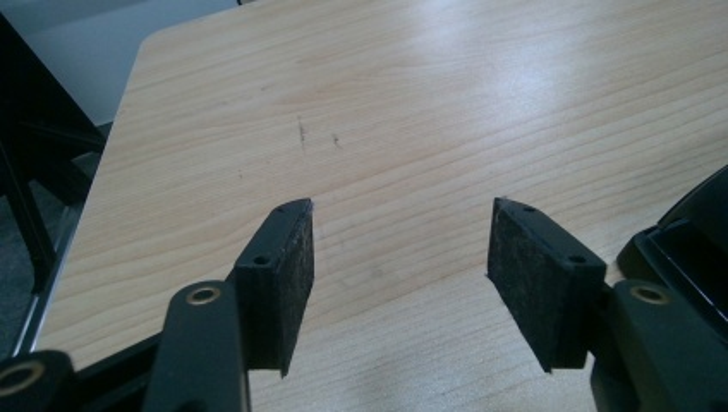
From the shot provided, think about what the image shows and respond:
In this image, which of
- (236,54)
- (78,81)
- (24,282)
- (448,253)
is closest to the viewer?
(448,253)

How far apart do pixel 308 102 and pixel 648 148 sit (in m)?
0.210

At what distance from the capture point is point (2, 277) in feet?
3.564

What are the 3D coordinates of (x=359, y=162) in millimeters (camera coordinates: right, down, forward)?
(-3, -26, 222)

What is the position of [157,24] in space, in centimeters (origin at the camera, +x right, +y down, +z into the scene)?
(-67.4, -58.8, 120.0)

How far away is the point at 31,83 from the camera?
987 millimetres

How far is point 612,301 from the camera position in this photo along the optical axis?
6.7 centimetres

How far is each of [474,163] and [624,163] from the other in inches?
2.84

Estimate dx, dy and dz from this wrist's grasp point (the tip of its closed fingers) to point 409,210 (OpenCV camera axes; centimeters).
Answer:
(1.3, -0.5, 7.7)

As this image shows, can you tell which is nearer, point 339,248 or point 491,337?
point 491,337

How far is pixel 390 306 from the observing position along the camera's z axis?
0.521ft

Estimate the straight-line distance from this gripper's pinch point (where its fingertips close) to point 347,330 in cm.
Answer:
6.4

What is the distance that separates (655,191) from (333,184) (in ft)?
0.519

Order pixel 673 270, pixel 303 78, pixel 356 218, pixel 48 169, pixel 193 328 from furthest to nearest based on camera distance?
pixel 48 169, pixel 303 78, pixel 356 218, pixel 673 270, pixel 193 328

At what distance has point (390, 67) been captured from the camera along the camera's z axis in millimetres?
284

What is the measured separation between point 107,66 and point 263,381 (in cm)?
147.6

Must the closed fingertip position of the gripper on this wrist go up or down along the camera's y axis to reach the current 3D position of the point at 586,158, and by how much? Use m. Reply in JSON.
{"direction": "up", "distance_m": 0.032}

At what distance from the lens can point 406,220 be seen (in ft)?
0.614

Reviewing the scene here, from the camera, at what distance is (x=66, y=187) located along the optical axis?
121.8cm

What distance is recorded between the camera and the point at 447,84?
256 millimetres

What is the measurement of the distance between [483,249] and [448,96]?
12.1cm

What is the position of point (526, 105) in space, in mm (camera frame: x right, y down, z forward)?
(99, -61, 228)

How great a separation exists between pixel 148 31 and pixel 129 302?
4.358ft

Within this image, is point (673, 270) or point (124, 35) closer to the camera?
point (673, 270)

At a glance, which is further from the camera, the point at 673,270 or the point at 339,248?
the point at 339,248

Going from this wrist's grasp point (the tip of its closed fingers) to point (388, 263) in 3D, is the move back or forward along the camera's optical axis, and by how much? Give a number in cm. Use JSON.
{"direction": "forward", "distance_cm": 5.9}

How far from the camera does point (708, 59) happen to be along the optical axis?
0.224 metres
